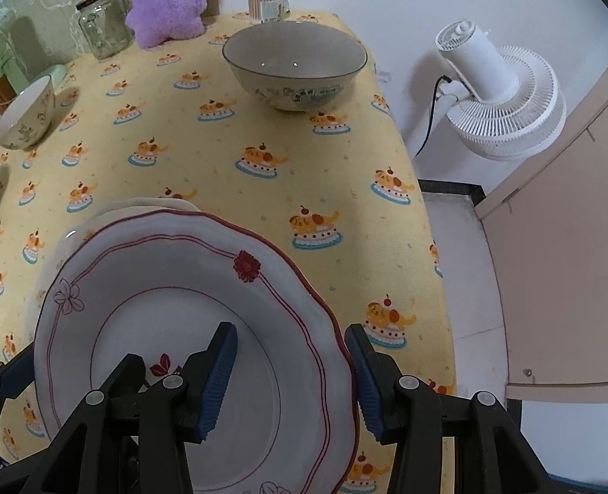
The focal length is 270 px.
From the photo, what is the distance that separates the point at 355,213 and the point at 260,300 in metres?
0.13

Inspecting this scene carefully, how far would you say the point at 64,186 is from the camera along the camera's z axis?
0.669ft

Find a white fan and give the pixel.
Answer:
(499,91)

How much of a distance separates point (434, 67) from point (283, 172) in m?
0.59

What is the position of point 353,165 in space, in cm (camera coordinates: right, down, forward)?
(4.5, -7.2, 23.1)

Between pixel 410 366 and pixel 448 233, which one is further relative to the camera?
pixel 448 233

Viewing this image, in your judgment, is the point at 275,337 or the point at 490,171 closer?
the point at 275,337

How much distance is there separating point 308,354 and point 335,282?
0.324 feet

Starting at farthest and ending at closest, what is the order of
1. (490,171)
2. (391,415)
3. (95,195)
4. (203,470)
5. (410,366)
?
(490,171) > (95,195) > (410,366) > (203,470) > (391,415)

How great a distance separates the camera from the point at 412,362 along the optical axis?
0.574 ft

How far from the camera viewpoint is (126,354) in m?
0.11

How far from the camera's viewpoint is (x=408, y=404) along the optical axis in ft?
0.21

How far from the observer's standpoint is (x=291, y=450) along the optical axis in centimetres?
8.6

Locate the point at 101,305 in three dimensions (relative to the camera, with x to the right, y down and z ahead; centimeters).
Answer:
(-10.9, 3.0, 11.4)

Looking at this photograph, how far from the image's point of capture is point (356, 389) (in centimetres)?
8.9

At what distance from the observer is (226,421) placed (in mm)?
103

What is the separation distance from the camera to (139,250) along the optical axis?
0.12 m

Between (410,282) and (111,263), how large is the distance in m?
0.20
